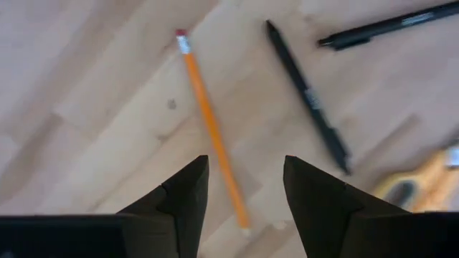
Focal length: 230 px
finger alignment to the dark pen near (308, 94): 54 mm right, 14 mm up
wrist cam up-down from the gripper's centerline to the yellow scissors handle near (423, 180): 57 mm down
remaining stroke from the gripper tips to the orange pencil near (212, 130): 88 mm
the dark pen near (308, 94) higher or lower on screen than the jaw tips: higher
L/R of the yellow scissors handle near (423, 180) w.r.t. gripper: right
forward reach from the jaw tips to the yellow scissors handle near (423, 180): 72 mm
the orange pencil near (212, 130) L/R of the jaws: left
